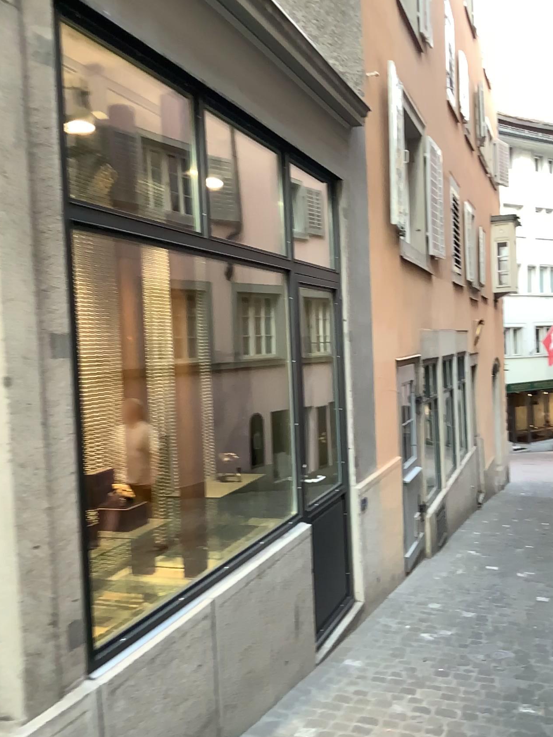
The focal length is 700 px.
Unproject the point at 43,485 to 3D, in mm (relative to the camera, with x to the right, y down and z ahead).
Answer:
(-699, 352, 2124)

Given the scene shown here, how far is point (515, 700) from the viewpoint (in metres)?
3.61

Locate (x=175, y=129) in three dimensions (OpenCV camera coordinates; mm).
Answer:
(-437, -1037, 3052)

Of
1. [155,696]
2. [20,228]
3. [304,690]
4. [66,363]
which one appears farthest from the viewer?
[304,690]

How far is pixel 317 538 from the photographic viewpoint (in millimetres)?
4431

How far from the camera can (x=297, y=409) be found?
13.9 ft

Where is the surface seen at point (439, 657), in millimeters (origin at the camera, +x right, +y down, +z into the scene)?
(981, 1737, 4204)

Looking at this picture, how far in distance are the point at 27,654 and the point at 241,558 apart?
1484 millimetres

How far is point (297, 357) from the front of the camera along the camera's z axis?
4.24 m

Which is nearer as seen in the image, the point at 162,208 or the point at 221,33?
the point at 162,208

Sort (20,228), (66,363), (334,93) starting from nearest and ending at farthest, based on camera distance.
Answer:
(20,228) → (66,363) → (334,93)

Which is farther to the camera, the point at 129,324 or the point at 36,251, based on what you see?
the point at 129,324

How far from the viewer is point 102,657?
7.89 ft

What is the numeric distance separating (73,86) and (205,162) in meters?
0.70

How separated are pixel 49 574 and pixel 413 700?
7.45 ft

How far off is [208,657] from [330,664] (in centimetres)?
139

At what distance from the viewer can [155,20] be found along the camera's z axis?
9.14 ft

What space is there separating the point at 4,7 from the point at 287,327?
8.03ft

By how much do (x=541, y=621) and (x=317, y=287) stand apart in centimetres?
281

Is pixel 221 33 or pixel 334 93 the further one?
pixel 334 93

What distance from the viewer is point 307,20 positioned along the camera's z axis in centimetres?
440

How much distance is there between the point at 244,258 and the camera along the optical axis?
3467mm

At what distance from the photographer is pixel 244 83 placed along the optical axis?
141 inches
